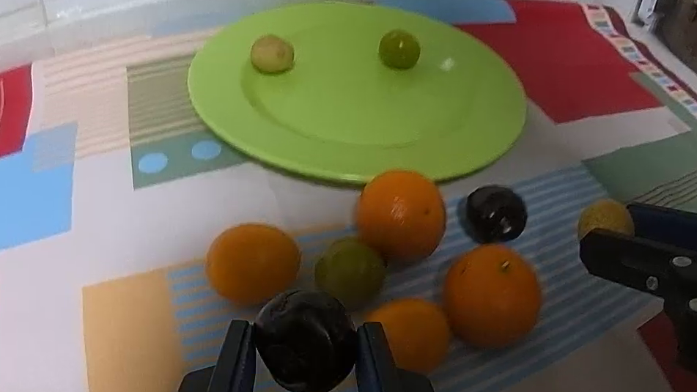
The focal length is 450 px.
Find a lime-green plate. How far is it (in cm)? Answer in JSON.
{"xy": [344, 118], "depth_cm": 26.6}
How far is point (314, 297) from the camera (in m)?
0.117
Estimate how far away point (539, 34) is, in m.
0.376
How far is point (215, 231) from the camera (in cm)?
21.2
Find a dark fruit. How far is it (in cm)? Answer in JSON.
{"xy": [308, 339], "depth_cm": 11.0}
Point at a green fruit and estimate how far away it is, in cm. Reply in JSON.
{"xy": [348, 270], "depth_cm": 17.2}
